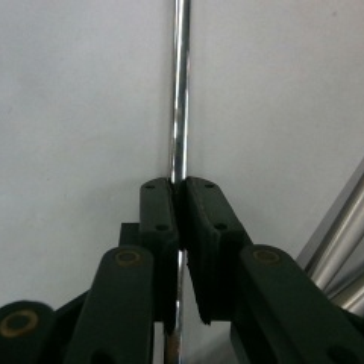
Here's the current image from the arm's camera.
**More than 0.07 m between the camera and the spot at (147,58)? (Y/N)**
Y

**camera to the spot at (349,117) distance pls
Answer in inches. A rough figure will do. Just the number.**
5

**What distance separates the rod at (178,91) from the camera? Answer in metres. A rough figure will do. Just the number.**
0.11

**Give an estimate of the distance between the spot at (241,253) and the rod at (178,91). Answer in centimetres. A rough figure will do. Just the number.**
6

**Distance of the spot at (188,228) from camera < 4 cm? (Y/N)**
N

